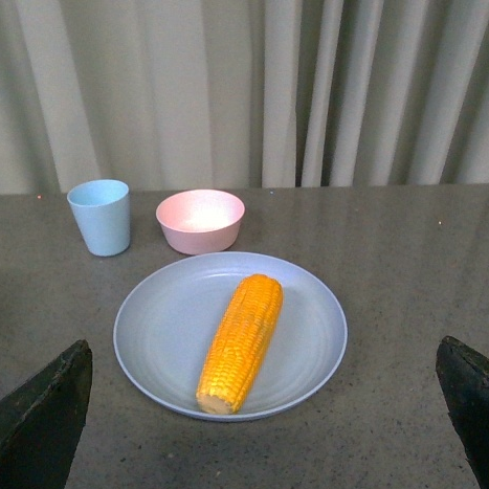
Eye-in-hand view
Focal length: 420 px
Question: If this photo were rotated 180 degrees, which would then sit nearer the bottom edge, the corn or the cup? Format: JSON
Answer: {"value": "the cup"}

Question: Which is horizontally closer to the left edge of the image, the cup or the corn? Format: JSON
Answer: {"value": "the cup"}

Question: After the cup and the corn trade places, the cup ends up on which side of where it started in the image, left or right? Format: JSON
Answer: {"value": "right"}

